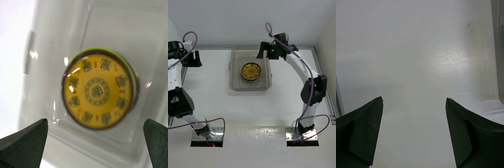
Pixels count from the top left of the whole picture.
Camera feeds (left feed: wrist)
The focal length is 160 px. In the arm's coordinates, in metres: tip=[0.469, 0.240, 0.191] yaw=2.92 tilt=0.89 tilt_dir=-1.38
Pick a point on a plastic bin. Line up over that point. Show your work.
Plastic bin: at (99, 24)
Spot straight below the gripper: (140, 102)
Gap right in the picture ~ -0.094 m
Gap up in the picture ~ 0.180 m
Picture right, in the arm's axes = (cos(yaw), sin(yaw)) = (cos(2.92), sin(2.92)) = (-0.976, 0.220)
Picture up, in the arm's axes = (-sin(yaw), cos(yaw)) = (-0.220, -0.976)
Move = gap right * picture right + gap up * picture up = -0.094 * (-0.976, 0.220) + 0.180 * (-0.220, -0.976) = (0.052, -0.196) m
Goal = tip + move = (0.469, 0.240) + (0.052, -0.196) = (0.521, 0.044) m
Distance to move = sqrt(0.052**2 + (-0.196)**2) = 0.203 m
Lined up before the move (within 0.02 m)? 0.203 >= 0.02, so no
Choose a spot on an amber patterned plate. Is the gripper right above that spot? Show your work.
Amber patterned plate: at (96, 91)
Spot straight below the gripper: (140, 102)
Gap right in the picture ~ -0.072 m
Gap up in the picture ~ 0.025 m
Picture right, in the arm's axes = (cos(yaw), sin(yaw)) = (cos(2.92), sin(2.92)) = (-0.976, 0.220)
Picture up, in the arm's axes = (-sin(yaw), cos(yaw)) = (-0.220, -0.976)
Move = gap right * picture right + gap up * picture up = -0.072 * (-0.976, 0.220) + 0.025 * (-0.220, -0.976) = (0.065, -0.040) m
Goal = tip + move = (0.469, 0.240) + (0.065, -0.040) = (0.534, 0.200) m
Distance to move = sqrt(0.065**2 + (-0.040)**2) = 0.076 m
Lined up (within 0.02 m)? 0.076 >= 0.02, so no
